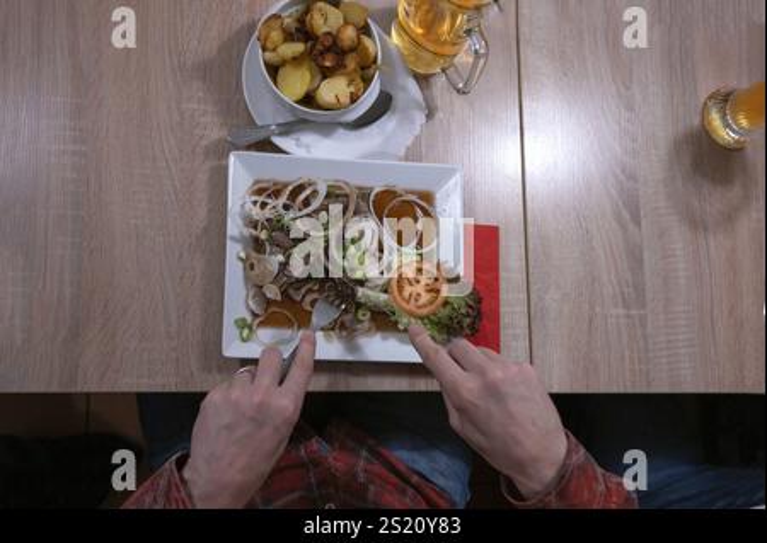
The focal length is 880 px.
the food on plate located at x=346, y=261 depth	102.1 cm.
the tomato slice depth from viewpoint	103.4 cm.
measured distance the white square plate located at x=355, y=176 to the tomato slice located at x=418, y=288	15.2 cm.
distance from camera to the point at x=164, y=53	104.8 cm.
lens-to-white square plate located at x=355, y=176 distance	104.0 cm.
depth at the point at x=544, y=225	107.5 cm.
